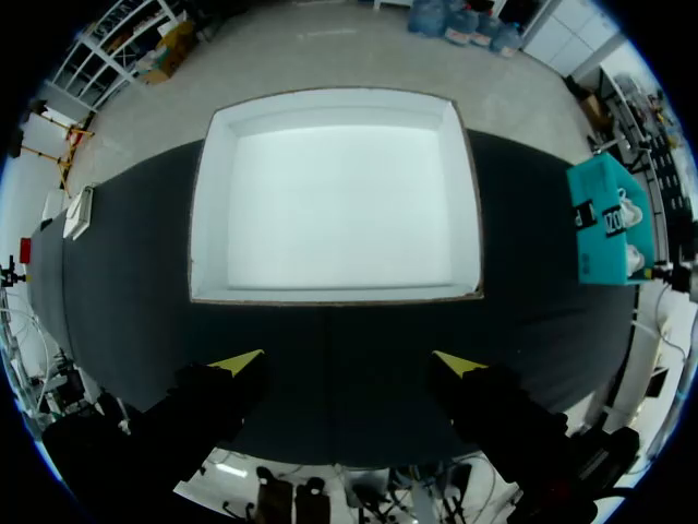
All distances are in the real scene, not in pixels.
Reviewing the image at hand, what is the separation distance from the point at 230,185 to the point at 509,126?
23.46 inches

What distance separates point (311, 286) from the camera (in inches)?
13.74

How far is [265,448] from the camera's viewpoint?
353mm

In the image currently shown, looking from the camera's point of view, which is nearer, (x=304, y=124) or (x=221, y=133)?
(x=221, y=133)

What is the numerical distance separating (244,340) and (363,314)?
0.21m

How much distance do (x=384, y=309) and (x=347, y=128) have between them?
1.024ft

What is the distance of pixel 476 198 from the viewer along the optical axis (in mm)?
252

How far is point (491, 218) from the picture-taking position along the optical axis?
0.35 meters

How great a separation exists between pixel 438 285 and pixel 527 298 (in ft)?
0.68

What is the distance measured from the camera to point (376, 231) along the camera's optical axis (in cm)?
34.9

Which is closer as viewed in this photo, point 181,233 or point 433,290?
point 433,290

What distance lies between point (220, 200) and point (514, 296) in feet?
1.77

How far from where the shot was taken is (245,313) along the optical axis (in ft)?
1.15

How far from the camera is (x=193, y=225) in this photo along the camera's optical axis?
0.817 feet

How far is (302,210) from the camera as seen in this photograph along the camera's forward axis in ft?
1.15

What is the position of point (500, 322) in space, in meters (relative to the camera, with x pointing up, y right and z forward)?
(-0.100, 0.274, 0.349)

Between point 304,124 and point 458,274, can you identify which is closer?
point 458,274

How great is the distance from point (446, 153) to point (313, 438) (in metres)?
0.56

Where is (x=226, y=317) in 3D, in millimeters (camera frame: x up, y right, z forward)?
(-85, -213, 351)

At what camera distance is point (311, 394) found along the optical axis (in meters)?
0.35

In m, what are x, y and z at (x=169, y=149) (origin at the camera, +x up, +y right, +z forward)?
(0.275, -0.417, 0.356)
